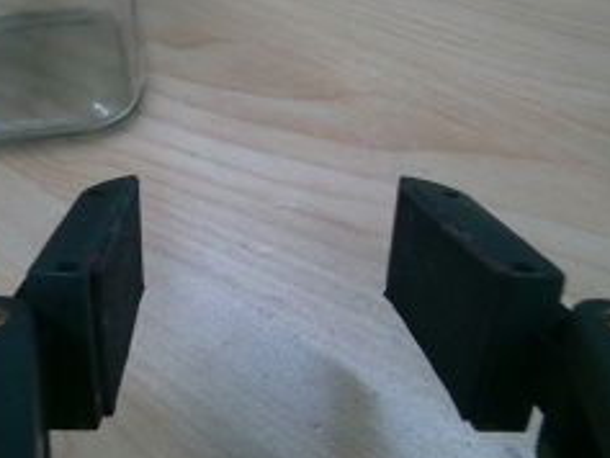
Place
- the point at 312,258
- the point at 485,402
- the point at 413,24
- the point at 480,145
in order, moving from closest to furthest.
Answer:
1. the point at 485,402
2. the point at 312,258
3. the point at 480,145
4. the point at 413,24

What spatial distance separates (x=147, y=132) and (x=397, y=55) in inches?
3.55

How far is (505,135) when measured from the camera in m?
0.17

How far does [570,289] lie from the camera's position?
144 mm

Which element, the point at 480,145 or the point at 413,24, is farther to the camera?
the point at 413,24

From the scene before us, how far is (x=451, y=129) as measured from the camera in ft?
0.57

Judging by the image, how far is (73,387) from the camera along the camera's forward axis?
0.07 metres

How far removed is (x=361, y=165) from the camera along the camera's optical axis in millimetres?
161

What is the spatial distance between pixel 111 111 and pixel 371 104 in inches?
3.16

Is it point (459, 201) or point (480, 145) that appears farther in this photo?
point (480, 145)

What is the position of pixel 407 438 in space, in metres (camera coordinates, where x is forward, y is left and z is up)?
(0.117, -0.020, -0.042)

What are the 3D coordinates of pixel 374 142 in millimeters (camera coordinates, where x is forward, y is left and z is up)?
(168, -20, 25)

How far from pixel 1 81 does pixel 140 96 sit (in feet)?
0.14

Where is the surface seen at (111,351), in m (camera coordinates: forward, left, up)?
(0.074, 0.026, -0.017)

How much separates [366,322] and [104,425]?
6.1 centimetres

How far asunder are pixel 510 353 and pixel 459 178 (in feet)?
0.30

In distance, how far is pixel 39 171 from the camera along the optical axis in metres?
0.15

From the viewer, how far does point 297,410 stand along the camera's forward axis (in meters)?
0.12

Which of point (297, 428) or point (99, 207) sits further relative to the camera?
point (297, 428)

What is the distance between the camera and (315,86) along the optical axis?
0.593 ft

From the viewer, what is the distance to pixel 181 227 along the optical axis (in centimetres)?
14.2

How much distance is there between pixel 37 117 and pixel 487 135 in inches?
5.23

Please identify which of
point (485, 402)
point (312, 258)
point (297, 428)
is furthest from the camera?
point (312, 258)
